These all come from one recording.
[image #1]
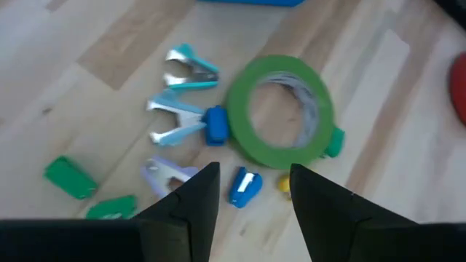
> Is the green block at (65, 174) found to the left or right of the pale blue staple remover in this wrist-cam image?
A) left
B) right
A)
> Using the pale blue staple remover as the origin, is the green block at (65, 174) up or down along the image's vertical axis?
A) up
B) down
B)
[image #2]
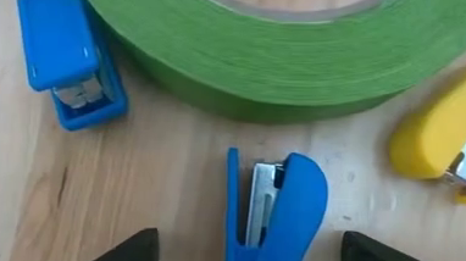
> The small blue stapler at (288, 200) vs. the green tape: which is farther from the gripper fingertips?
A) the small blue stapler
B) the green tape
B)
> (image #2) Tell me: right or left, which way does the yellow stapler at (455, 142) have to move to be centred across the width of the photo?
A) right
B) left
B)
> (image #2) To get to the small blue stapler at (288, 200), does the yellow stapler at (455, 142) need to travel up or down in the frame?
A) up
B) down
B)
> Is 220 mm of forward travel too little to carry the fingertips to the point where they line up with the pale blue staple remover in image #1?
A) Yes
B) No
B)
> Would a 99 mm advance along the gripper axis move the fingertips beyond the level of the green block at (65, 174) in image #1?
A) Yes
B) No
A)
